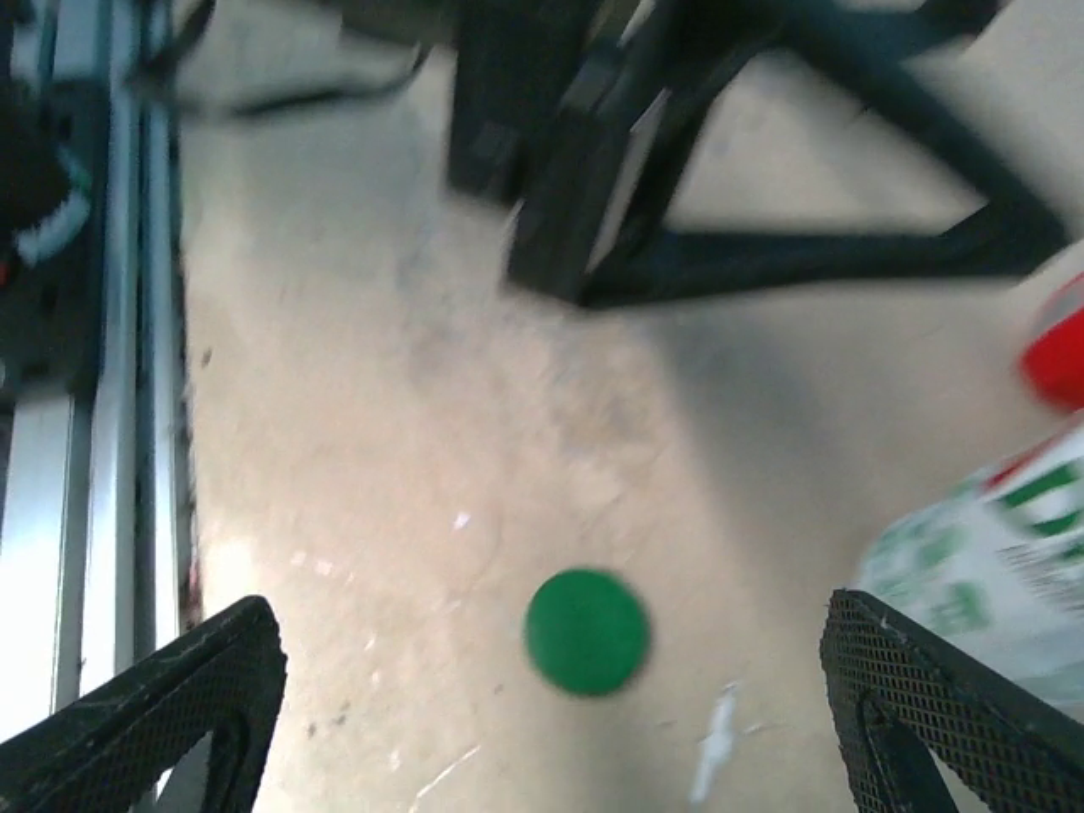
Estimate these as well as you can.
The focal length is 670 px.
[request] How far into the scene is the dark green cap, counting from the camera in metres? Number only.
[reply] 0.216
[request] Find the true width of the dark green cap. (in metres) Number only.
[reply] 0.041
